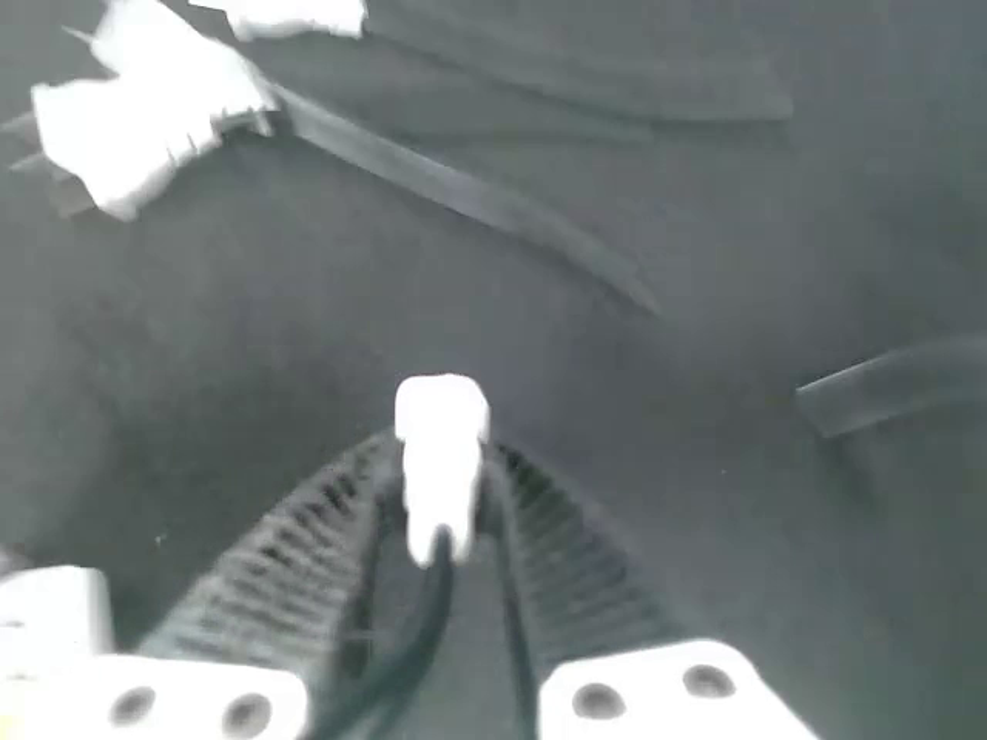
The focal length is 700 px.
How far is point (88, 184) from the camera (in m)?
0.193
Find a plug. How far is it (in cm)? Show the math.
Location: (440, 470)
Edge pixels: (401, 470), (481, 470)
Span in the image = 481 - 401 = 80 px
Real span ≈ 1.4 cm
Distance from the camera = focal length · real span / span in the image = 700 · 1.4 / 80 = 12.2 cm
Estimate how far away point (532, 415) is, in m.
0.198
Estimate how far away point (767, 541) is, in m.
0.195
